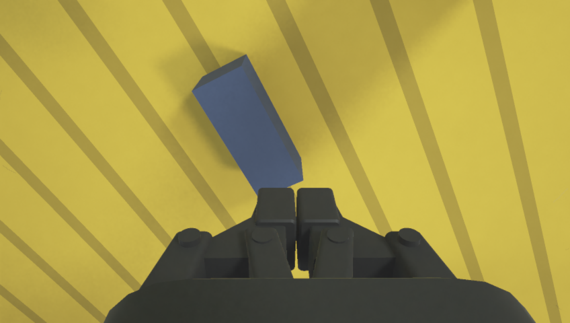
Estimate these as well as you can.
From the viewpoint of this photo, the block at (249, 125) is one hundred ninety millimetres away.
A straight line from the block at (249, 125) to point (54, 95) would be one hundred nineteen millimetres long.
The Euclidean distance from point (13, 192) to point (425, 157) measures two hundred seventy-one millimetres.
